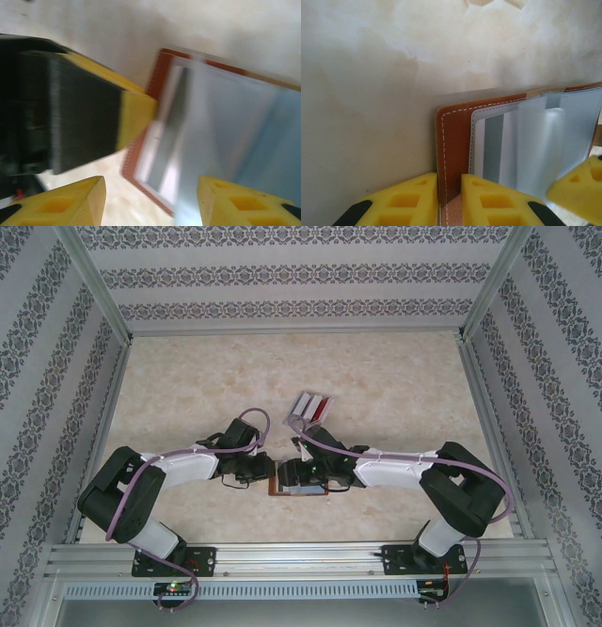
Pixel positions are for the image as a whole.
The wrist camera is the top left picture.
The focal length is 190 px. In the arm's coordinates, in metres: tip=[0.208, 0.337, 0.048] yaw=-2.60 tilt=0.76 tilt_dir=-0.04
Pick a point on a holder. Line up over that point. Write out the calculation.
Holder: at (162, 80)
Spot straight below the gripper: (183, 167)
Offset right in the picture ≈ -0.015 m
Offset up in the picture ≈ 0.057 m
Picture right, in the arm's axes = (cos(yaw), sin(yaw)) = (cos(-2.60), sin(-2.60)) = (-0.857, -0.516)
Picture up, in the arm's axes = (-sin(yaw), cos(yaw)) = (0.516, -0.857)
Move = offset right · picture right + offset up · picture up = -0.015 · (-0.857, -0.516) + 0.057 · (0.516, -0.857) = (0.042, -0.041) m
Goal = tip + move = (0.208, 0.337) + (0.042, -0.041) = (0.250, 0.296) m
Distance to move = √(0.042² + (-0.041)²) = 0.059 m
Lined up to begin with (within 0.02 m)? 0.059 ≥ 0.02, so no
